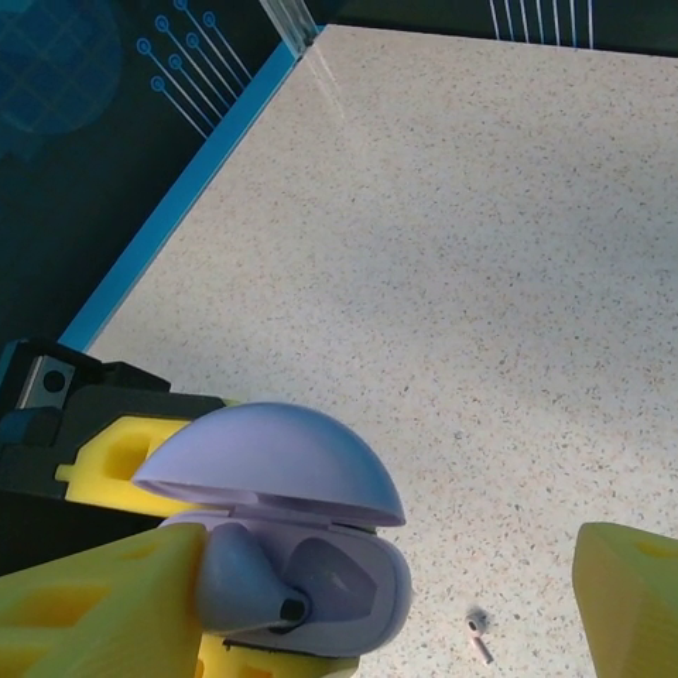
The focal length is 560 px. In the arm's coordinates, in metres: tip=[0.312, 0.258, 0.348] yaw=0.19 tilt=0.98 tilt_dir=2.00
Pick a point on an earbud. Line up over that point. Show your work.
Earbud: pixel (243, 596)
Going straight down, the gripper lands at: (393, 550)
Offset right in the picture ≈ -0.022 m
Offset up in the picture ≈ -0.007 m
Picture right, in the arm's axes = (cos(yaw), sin(yaw)) = (cos(0.19), sin(0.19)) = (0.982, 0.189)
Picture up, in the arm's axes = (-sin(yaw), cos(yaw)) = (-0.189, 0.982)
Move = offset right × picture right + offset up × picture up = -0.022 × (0.982, 0.189) + (-0.007) × (-0.189, 0.982) = (-0.020, -0.011) m
Goal = tip + move = (0.312, 0.258) + (-0.020, -0.011) = (0.292, 0.247) m
Distance to move = √((-0.020)² + (-0.011)²) = 0.023 m
Lined up before the move (within 0.02 m)? 0.023 ≥ 0.02, so no
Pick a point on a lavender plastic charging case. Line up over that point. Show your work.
Lavender plastic charging case: pixel (284, 472)
Going straight down, the gripper lands at: (393, 550)
Offset right in the picture ≈ -0.010 m
Offset up in the picture ≈ 0.010 m
Picture right, in the arm's axes = (cos(yaw), sin(yaw)) = (cos(0.19), sin(0.19)) = (0.982, 0.189)
Picture up, in the arm's axes = (-sin(yaw), cos(yaw)) = (-0.189, 0.982)
Move = offset right × picture right + offset up × picture up = -0.010 × (0.982, 0.189) + 0.010 × (-0.189, 0.982) = (-0.012, 0.008) m
Goal = tip + move = (0.312, 0.258) + (-0.012, 0.008) = (0.300, 0.266) m
Distance to move = √((-0.012)² + 0.008²) = 0.014 m
Lined up before the move (within 0.02 m)? 0.014 < 0.02, so yes
